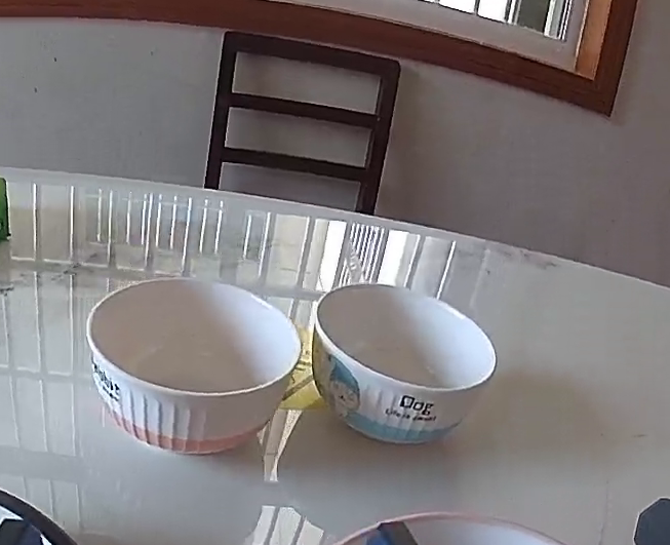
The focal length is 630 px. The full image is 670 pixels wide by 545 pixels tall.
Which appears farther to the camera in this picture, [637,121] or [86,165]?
[637,121]

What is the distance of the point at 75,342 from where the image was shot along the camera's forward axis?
1.288ft

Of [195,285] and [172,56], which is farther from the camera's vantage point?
[172,56]

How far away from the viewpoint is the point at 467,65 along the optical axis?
121.6 cm

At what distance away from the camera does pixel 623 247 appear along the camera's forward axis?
1.44m

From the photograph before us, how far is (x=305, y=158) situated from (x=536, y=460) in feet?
3.07

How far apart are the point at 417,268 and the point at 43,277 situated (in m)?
0.35

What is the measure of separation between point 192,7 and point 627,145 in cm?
97.8

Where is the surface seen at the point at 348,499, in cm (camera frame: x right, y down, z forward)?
(1.0, 12.0, 32.2)

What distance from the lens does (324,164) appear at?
124.3 centimetres

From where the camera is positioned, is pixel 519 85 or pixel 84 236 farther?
pixel 519 85

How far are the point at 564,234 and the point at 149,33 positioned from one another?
0.99 m

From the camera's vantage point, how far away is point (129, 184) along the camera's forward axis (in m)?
0.67

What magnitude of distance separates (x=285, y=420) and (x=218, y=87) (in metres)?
0.91

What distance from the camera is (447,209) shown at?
1.35 meters

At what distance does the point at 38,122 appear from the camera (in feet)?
3.73

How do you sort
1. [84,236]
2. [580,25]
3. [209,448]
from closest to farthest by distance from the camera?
[209,448], [84,236], [580,25]

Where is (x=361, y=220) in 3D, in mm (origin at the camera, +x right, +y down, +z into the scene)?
(31, -59, 711)

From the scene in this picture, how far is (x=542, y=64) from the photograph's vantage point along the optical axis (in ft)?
4.04

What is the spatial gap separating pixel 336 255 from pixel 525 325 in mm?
192

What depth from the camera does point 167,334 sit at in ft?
1.18

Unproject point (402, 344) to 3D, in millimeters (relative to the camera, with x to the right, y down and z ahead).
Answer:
(46, 47, 421)

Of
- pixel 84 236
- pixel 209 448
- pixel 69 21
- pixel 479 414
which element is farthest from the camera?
pixel 69 21
